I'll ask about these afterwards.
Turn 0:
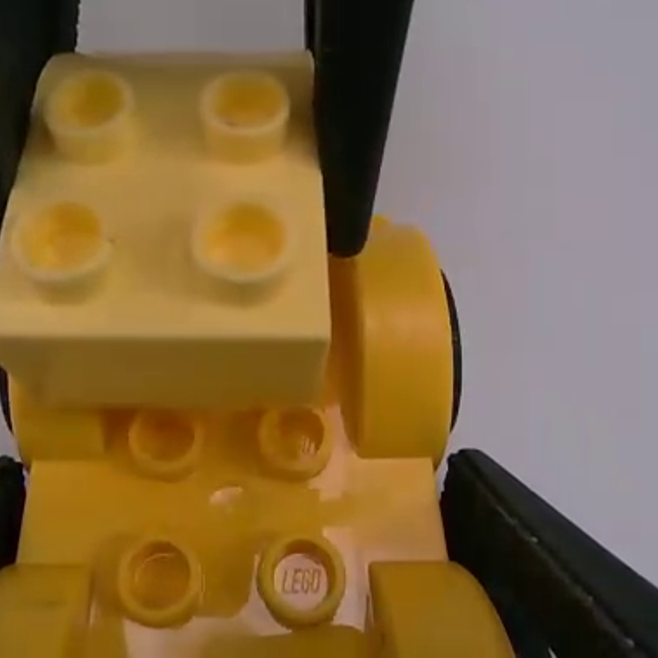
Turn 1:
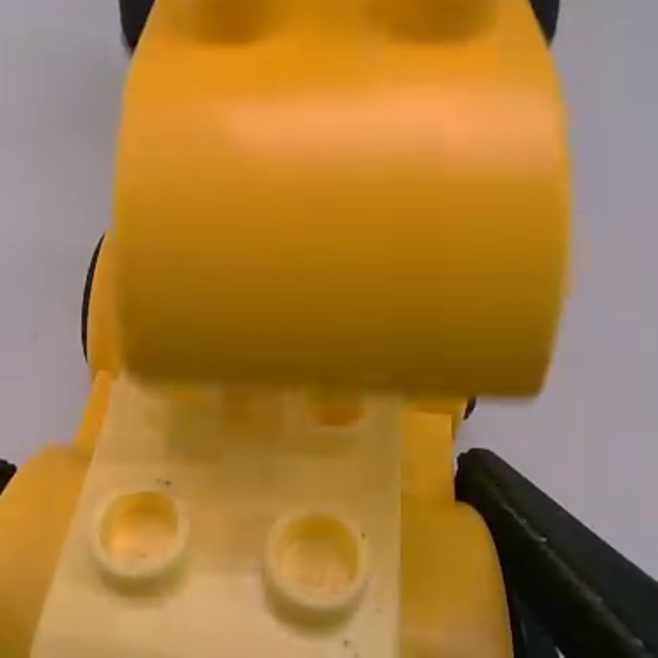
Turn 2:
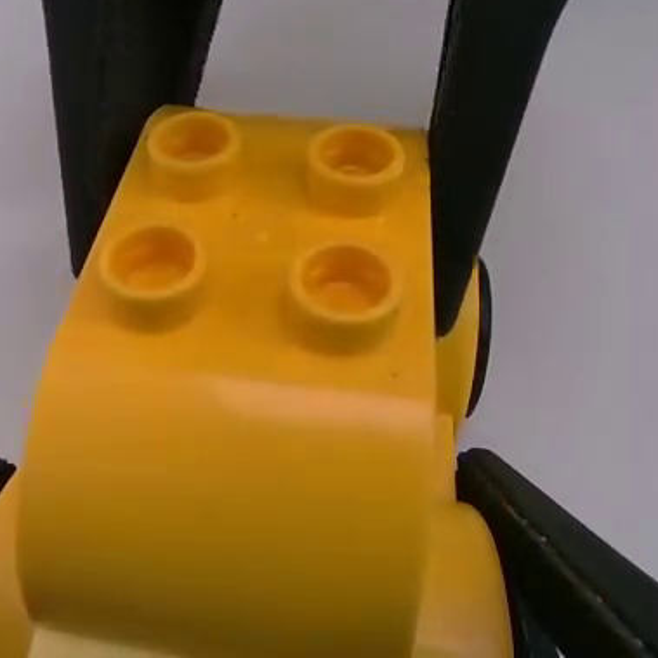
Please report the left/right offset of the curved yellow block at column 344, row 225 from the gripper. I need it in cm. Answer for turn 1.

Right by 0.8 cm.

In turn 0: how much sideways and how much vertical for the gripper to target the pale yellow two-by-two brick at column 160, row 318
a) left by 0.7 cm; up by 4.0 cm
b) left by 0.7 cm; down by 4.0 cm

a)

